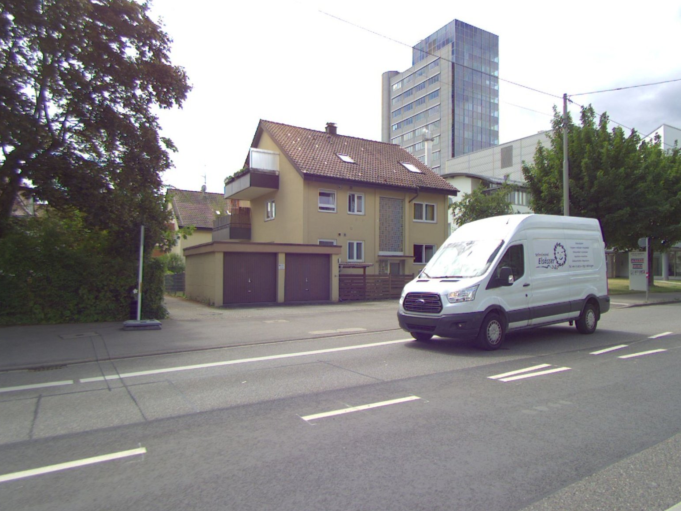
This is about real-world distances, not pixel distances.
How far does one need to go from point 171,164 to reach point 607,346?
42.2 ft

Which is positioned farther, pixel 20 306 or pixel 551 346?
pixel 20 306

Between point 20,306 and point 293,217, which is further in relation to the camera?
point 293,217

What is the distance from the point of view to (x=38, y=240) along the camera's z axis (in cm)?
1120

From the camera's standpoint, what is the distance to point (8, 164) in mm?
9563

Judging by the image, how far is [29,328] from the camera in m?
10.1

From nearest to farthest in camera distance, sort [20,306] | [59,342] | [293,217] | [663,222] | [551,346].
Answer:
[551,346] < [59,342] < [20,306] < [293,217] < [663,222]

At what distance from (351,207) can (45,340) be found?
19.2m

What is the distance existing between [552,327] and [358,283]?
39.0 ft

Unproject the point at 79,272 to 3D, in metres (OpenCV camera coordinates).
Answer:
(-7.17, 0.45, 11.70)

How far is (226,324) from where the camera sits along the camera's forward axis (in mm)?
11748

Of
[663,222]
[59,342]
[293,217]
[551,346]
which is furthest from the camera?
[663,222]

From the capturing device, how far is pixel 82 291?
11.5 m

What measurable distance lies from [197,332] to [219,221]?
74.1ft

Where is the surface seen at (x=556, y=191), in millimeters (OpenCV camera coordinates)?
(12838, -3639, 26209)

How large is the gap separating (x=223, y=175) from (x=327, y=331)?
20.9 meters

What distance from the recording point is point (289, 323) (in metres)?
11.9

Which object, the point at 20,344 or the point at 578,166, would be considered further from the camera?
the point at 578,166

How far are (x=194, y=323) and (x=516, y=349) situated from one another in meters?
8.18

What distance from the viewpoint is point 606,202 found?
24.7 metres

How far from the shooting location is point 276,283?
757 inches

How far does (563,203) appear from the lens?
22495 mm

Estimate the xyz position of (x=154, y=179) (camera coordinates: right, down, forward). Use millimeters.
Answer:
(-4833, -1877, 11092)
